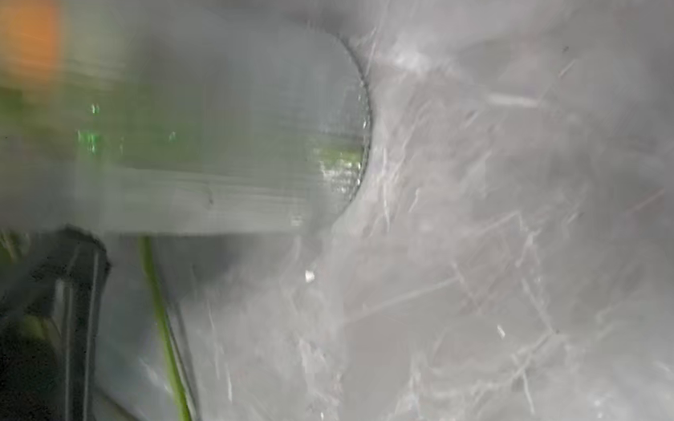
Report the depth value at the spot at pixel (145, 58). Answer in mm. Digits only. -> 181
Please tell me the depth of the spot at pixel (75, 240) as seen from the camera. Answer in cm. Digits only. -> 18
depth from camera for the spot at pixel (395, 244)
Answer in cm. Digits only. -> 22
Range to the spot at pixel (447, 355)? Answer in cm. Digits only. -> 20
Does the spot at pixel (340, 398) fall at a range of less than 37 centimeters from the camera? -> Yes
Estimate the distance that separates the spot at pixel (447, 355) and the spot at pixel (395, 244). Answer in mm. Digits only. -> 46
